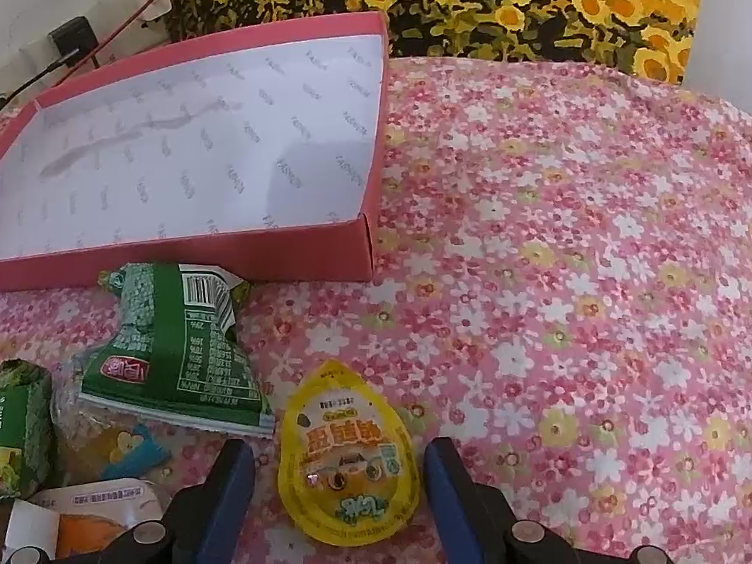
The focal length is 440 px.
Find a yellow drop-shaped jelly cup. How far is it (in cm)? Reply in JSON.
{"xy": [346, 464], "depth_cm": 10.4}
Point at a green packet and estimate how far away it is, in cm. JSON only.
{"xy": [175, 350], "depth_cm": 11.3}
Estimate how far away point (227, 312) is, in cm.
13.4
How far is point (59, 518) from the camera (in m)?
0.10
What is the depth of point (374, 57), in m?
0.22
